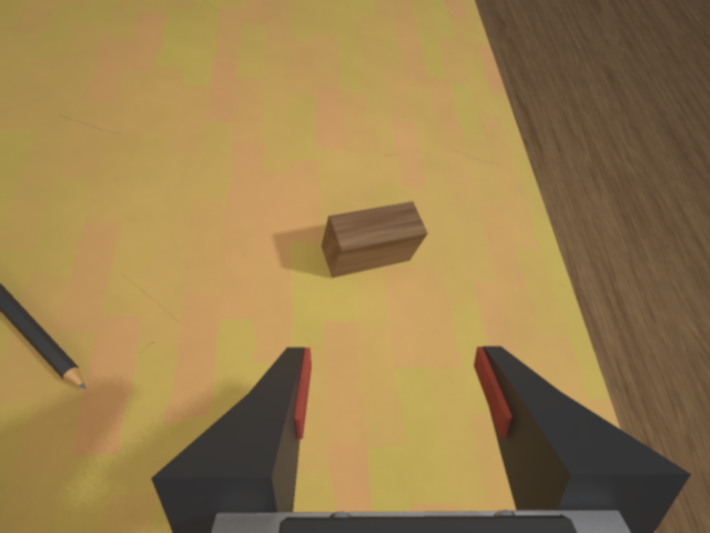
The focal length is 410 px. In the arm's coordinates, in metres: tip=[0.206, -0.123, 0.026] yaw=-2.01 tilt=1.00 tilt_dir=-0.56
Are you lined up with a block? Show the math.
Block: pixel (372, 238)
Where the gripper would land if it went straight down: (347, 400)
Offset right in the image ≈ 0.007 m
Offset up in the image ≈ 0.085 m
Image right, in the arm's axes = (cos(yaw), sin(yaw)) = (cos(-2.01), sin(-2.01)) = (-0.425, -0.905)
Image up, in the arm's axes = (-sin(yaw), cos(yaw)) = (0.905, -0.425)
Move = offset right * image right + offset up * image up = 0.007 * (-0.425, -0.905) + 0.085 * (0.905, -0.425) = (0.074, -0.042) m
Goal = tip + move = (0.206, -0.123) + (0.074, -0.042) = (0.280, -0.165) m
Distance to move = sqrt(0.074^2 + (-0.042)^2) = 0.085 m
Lined up (within 0.02 m)? 0.085 >= 0.02, so no
